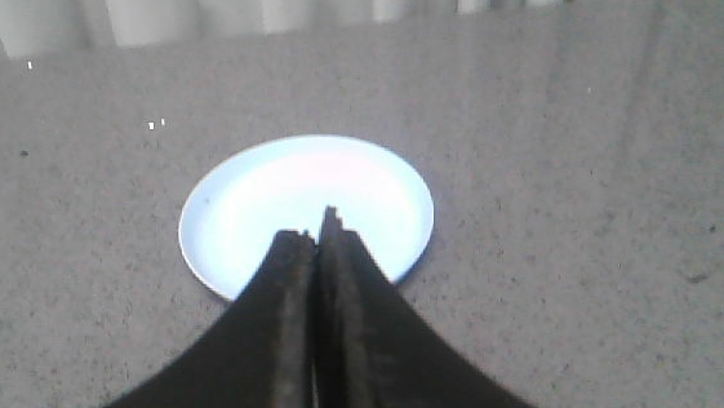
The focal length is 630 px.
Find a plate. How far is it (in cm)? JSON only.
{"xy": [276, 185], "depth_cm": 51.9}
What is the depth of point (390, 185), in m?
0.496
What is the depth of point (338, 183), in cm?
51.6
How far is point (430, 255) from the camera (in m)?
0.444
